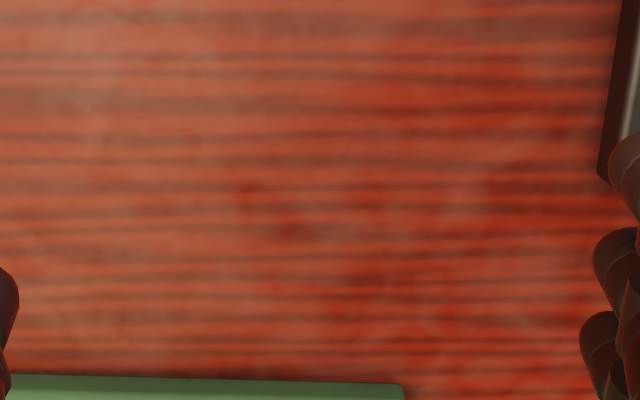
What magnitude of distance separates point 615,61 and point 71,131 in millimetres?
315

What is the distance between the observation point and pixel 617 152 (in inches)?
4.75

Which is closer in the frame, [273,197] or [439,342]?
[273,197]

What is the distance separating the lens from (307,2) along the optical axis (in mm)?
316

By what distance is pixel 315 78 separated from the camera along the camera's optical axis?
0.334m

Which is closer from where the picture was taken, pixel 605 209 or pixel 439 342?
pixel 605 209

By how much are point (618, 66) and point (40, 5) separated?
31.8 centimetres

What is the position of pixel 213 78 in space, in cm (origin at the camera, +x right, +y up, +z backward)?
(-6.1, 6.9, -33.3)

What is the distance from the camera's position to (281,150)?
0.351m

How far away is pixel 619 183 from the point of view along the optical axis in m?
0.117

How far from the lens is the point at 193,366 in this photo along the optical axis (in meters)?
0.419

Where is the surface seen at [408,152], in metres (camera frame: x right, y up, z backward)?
(0.054, 0.029, -0.353)

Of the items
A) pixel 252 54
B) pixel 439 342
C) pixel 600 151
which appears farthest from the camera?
pixel 439 342

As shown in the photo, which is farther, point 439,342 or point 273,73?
point 439,342

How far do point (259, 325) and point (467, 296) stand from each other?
14.5 centimetres

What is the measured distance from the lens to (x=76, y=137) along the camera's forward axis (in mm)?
346

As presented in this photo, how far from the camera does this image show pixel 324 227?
14.72 inches

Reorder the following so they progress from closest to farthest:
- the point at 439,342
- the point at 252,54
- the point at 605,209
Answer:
the point at 252,54
the point at 605,209
the point at 439,342

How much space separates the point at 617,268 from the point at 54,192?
0.330 meters

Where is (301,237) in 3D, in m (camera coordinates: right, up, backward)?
(-0.012, -0.024, -0.377)

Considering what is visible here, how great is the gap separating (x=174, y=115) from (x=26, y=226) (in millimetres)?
124

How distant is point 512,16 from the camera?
12.64 inches

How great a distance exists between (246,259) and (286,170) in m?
0.069
